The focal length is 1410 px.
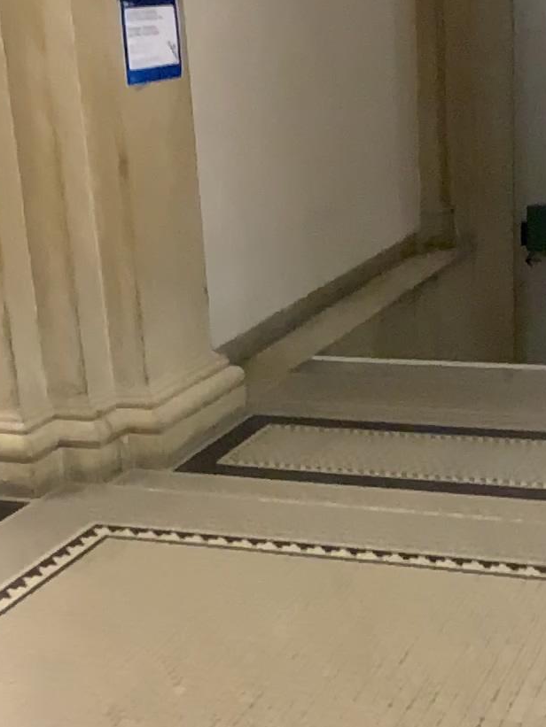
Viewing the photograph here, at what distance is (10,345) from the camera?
4916mm

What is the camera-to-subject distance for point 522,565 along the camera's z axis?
12.9 ft

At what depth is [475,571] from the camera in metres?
3.91

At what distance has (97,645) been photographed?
3.62 meters

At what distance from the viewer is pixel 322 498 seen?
14.8 ft

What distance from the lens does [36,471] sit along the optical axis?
4946 millimetres

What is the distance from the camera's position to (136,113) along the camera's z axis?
4911 mm

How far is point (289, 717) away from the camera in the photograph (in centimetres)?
317
